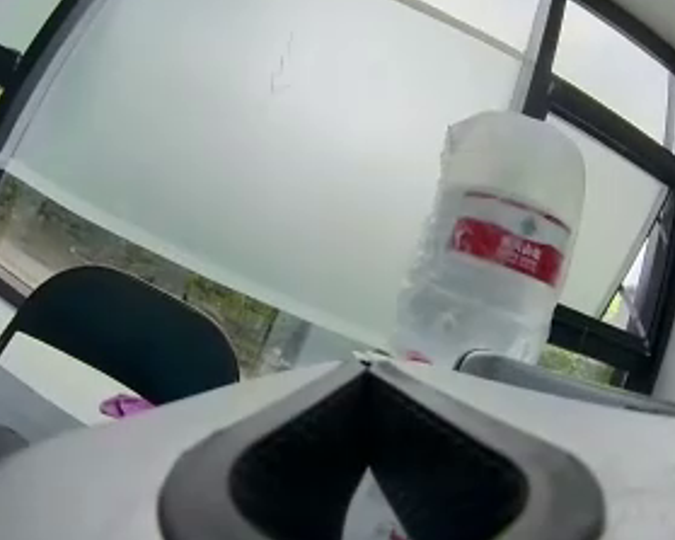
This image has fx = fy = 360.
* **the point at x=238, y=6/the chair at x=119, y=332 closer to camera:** chair at x=119, y=332
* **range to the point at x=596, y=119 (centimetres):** 111.3
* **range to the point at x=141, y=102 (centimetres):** 104.6
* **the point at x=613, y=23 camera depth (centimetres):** 113.2
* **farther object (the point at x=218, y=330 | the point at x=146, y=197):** point at x=146, y=197
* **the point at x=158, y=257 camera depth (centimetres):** 113.7
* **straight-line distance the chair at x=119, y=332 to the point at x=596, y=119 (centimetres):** 161.1
